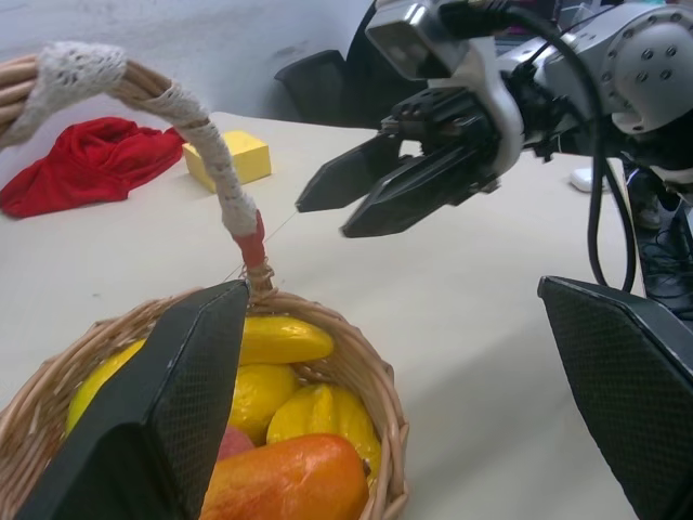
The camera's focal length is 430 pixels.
The distance between the camera and the point at (128,190) comes out to 621 mm.
The depth of the point at (153,96) is 160 mm.
Ranking the point at (311,394) and the point at (587,413) by depth, the farther comes out as the point at (311,394).
The estimated depth of the point at (628,482) from the camera is 70 mm.
Measured in 3D, the distance from the point at (128,190) to the point at (153,96) is 524 mm.
The depth of the point at (426,40) is 182 mm.
From where the picture was taken, the point at (258,378) is about 274 mm away.
